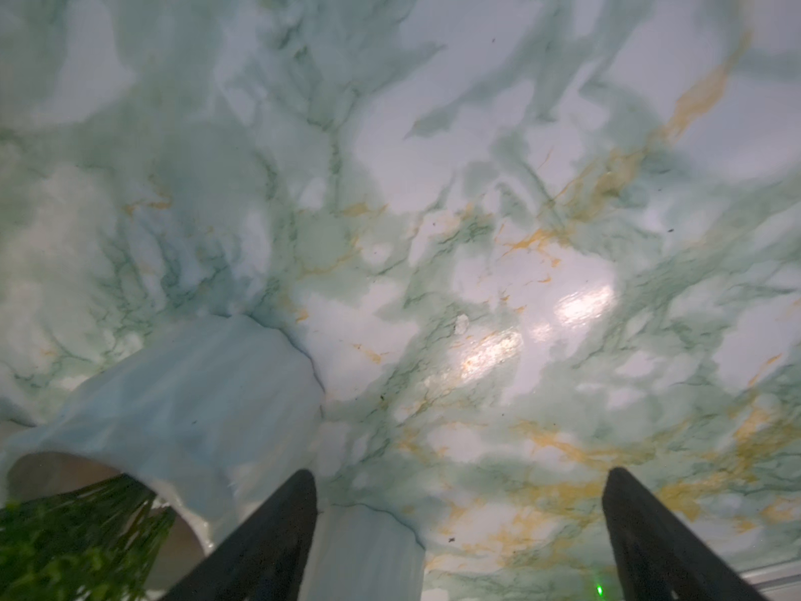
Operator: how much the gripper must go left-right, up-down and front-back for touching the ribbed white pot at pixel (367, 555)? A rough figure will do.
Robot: 51 mm to the left, then 129 mm down, then 51 mm forward.
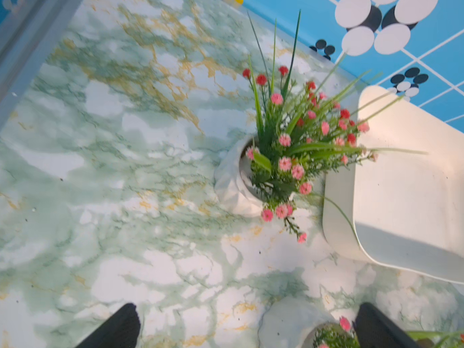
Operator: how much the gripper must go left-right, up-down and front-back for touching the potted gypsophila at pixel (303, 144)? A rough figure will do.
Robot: 51 mm to the right, then 32 mm up, then 125 mm forward.
